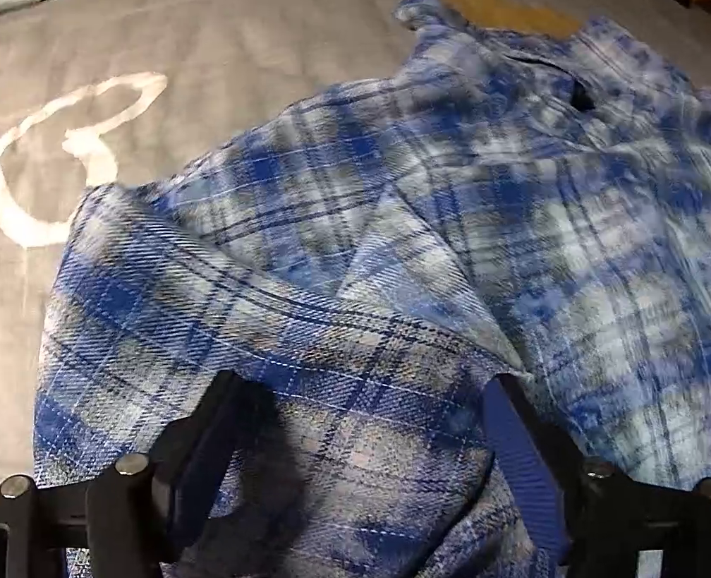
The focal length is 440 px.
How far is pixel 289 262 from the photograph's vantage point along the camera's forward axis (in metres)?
0.139

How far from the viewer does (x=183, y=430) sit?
82mm

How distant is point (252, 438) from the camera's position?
105 millimetres

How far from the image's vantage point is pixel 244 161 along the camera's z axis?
6.37 inches

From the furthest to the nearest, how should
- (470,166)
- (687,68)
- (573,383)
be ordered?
(687,68) → (470,166) → (573,383)

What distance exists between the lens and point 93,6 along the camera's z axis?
27.3 cm

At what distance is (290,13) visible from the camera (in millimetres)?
253

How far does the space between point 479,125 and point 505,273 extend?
78 mm

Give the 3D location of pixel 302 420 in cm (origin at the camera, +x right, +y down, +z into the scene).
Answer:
(-1.3, 3.4, 10.8)

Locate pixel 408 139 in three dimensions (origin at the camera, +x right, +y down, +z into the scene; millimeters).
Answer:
(22, -62, 173)

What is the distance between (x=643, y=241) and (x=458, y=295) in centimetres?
9.0

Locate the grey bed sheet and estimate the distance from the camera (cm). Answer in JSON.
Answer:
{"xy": [223, 28], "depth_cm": 24.3}

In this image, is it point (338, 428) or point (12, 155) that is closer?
point (338, 428)

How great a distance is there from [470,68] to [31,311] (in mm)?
206

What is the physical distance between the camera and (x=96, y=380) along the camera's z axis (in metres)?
0.105

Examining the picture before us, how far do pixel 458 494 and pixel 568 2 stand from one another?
42.9 centimetres

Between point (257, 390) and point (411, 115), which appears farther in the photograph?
point (411, 115)

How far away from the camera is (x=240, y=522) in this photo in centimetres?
9.4
